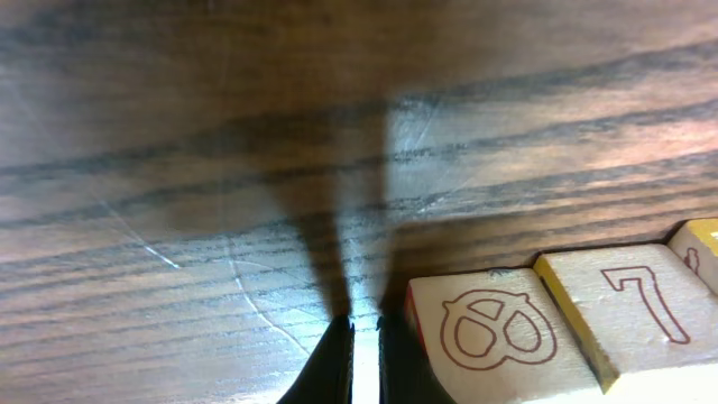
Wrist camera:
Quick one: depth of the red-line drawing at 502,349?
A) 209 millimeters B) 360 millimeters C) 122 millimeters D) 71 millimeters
D) 71 millimeters
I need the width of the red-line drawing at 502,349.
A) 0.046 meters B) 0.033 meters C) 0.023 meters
C) 0.023 meters
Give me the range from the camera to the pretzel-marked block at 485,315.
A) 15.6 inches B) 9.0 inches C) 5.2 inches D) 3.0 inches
D) 3.0 inches
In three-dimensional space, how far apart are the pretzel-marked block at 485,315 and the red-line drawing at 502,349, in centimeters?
0.8 centimeters.
